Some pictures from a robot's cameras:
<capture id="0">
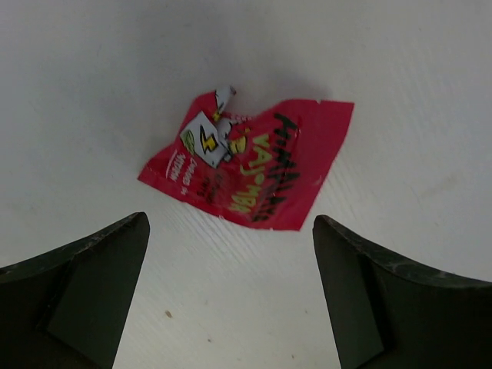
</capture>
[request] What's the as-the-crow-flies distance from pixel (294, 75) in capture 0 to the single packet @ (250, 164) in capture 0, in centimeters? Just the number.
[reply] 5.7
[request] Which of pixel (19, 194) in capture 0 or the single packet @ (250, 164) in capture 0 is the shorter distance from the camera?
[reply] single packet @ (250, 164) in capture 0
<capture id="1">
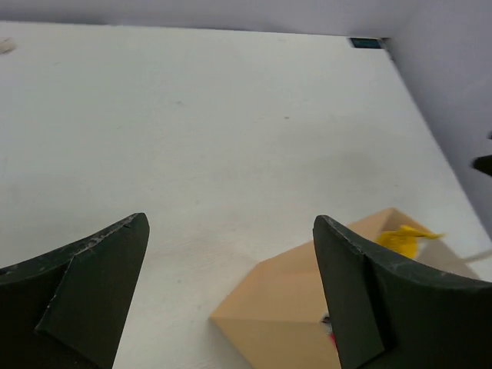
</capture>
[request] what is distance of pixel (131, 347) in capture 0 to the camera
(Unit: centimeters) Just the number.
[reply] 23.1
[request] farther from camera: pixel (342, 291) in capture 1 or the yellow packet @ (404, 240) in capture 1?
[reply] yellow packet @ (404, 240) in capture 1
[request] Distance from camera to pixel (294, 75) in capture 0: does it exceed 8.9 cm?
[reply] yes
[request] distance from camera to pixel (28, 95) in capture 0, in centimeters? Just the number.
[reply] 16.1
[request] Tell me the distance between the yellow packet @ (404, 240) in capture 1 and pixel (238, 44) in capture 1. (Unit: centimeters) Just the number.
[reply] 53.5
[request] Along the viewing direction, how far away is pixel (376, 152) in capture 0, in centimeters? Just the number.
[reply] 17.6
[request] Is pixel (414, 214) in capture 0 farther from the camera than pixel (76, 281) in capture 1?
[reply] yes
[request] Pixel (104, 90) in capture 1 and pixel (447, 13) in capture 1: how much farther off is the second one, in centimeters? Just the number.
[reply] 22.4
